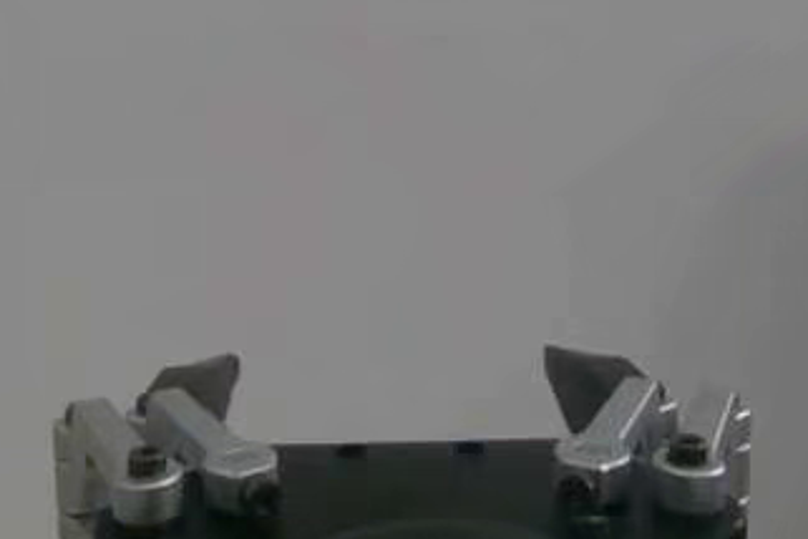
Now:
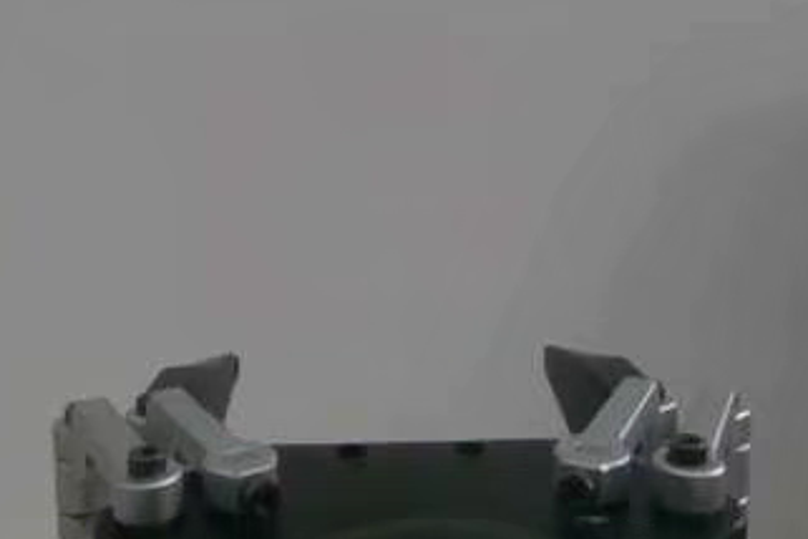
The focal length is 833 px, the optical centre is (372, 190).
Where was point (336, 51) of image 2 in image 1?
[356, 95]
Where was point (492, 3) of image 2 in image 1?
[517, 38]
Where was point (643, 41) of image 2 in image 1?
[677, 71]
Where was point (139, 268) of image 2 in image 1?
[160, 328]
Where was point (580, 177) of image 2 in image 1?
[617, 217]
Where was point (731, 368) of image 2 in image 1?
[786, 415]
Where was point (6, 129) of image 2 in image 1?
[19, 189]
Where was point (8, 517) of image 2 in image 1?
out of view
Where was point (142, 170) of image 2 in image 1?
[159, 226]
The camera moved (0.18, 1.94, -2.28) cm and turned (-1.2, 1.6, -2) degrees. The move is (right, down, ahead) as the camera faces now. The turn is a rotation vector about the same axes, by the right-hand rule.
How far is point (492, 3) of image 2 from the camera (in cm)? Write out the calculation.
Match in image 1: (517, 38)
Lens distortion: small
With the camera's turn undone = (517, 38) rotated by (1.2, -1.6, 2) degrees = (499, 25)
Shift in y = 25 - 3 = 22 px
Pixels from centre = 25 - 190 = -165 px
Depth = (focal length * move down - pixels from centre * move ahead) / shift = (833 * 1.94 - (-165) * (-2.28)) / 22 = (1616.02 - 376.2) / 22 = 1239.82 / 22 = 56.4 cm
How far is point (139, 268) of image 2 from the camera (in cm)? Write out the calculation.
Match in image 1: (160, 328)
Lens distortion: small
With the camera's turn undone = (160, 328) rotated by (1.2, -1.6, 2) degrees = (131, 303)
Shift in y = 303 - 268 = 35 px
Pixels from centre = 303 - 190 = 113 px
Depth = (focal length * move down - pixels from centre * move ahead) / shift = (833 * 1.94 - 113 * (-2.28)) / 35 = (1616.02 - (-257.64)) / 35 = 1873.66 / 35 = 53.5 cm
